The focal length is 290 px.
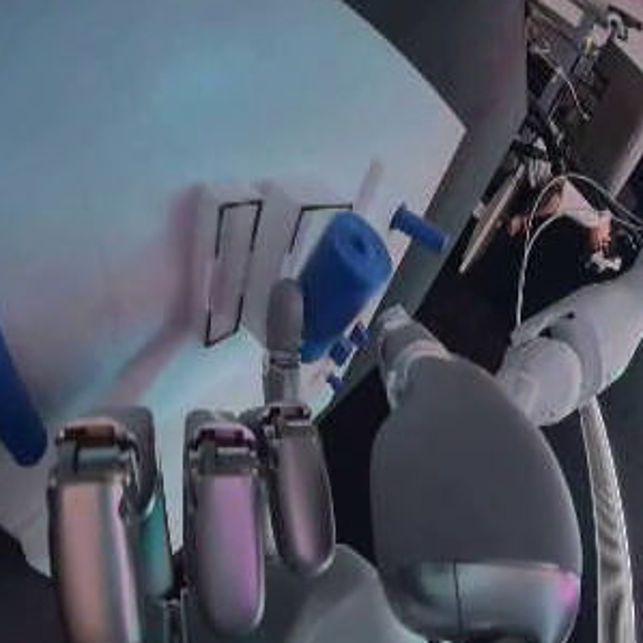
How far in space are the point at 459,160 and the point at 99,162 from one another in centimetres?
34.7

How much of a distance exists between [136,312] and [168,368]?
0.036 m

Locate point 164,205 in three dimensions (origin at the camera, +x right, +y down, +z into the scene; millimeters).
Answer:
(-51, -32, 87)

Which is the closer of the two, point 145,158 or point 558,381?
point 145,158

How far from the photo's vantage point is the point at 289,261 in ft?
0.429

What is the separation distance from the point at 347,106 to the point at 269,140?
4.5 cm

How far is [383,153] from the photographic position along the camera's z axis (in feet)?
0.574

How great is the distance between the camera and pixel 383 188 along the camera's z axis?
7.77 inches

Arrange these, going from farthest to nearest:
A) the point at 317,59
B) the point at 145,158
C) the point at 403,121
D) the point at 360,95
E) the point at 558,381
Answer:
the point at 558,381 > the point at 403,121 > the point at 360,95 > the point at 317,59 > the point at 145,158

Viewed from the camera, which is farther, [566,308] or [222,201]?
[566,308]

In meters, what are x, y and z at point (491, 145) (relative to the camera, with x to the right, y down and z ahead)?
(0.263, -0.234, 0.391)

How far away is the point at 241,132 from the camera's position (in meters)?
0.096

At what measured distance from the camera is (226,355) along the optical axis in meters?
0.160

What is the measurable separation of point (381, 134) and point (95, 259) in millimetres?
154

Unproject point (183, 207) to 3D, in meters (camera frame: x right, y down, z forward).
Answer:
(-0.048, -0.033, 0.094)

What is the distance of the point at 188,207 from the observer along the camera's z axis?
95mm

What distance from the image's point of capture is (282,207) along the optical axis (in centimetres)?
11.2

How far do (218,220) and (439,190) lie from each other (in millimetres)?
291

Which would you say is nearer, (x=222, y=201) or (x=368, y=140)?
(x=222, y=201)

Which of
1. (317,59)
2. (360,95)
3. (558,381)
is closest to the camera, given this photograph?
(317,59)

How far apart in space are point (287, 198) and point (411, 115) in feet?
0.392

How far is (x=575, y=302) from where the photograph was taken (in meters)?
0.296

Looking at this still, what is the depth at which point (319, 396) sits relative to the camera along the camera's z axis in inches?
15.46
